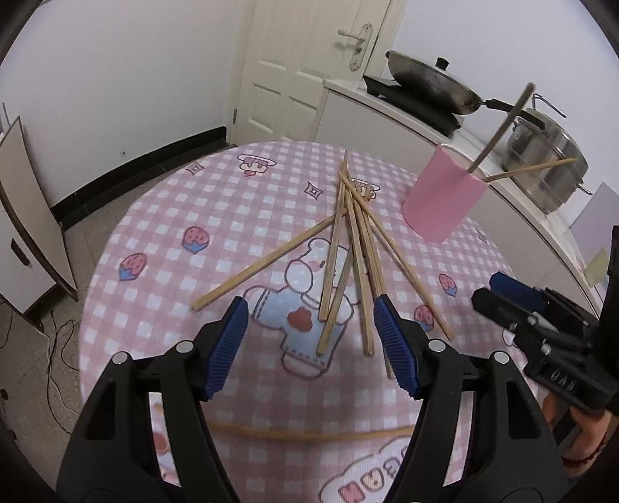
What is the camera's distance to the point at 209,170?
0.900 ft

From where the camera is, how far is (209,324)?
0.089 m

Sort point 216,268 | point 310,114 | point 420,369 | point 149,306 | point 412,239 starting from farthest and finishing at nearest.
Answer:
point 310,114 > point 412,239 > point 216,268 > point 149,306 > point 420,369

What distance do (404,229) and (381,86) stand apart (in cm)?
42.3

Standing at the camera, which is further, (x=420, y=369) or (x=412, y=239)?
(x=412, y=239)

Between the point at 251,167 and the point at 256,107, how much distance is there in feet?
4.275

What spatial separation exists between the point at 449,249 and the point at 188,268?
31.4 cm

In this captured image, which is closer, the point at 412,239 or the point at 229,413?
the point at 229,413

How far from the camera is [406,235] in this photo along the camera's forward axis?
11.20 inches

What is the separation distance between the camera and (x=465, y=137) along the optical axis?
1.979 ft

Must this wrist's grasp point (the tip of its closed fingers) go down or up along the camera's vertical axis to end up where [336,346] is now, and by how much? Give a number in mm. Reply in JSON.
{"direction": "down", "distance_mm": 49}

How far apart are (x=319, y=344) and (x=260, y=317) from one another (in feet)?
0.163

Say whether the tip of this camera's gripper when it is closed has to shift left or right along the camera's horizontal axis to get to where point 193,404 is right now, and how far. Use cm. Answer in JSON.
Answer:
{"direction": "left", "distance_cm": 3.2}

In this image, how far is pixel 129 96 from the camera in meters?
0.837

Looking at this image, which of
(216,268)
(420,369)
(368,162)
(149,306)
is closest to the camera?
(420,369)

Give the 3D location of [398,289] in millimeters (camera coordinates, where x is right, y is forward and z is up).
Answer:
(87, 225, -51)

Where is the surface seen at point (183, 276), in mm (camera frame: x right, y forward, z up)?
(-106, 177, -32)

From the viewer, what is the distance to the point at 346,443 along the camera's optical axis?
0.121m

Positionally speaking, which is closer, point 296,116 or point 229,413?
point 229,413

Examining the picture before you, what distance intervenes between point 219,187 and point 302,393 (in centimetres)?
22.8

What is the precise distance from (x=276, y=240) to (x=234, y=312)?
0.132 m

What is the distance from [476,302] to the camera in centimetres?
13.2

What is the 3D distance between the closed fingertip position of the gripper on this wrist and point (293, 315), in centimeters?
6.0

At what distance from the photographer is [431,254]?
274mm

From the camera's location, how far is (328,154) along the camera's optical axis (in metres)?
0.369

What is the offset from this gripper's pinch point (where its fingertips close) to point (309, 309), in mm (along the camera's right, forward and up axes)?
(-1, 59, -23)

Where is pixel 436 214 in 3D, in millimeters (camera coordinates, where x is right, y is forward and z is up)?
(153, 265, 30)
